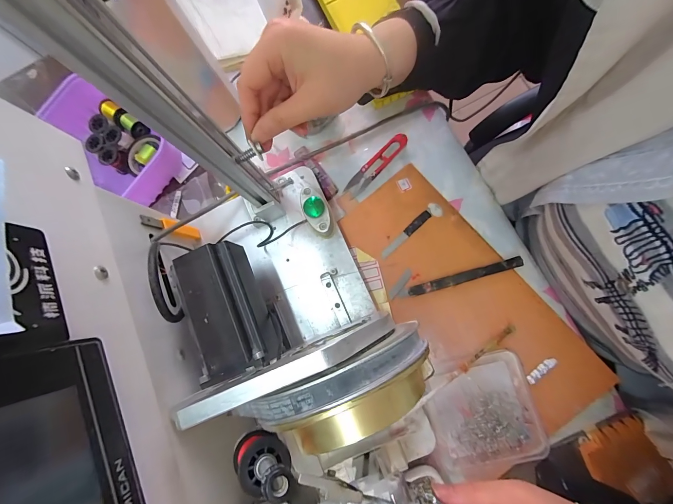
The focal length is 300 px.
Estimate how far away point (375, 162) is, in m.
0.371
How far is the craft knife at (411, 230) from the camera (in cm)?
36.4
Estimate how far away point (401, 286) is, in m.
0.355
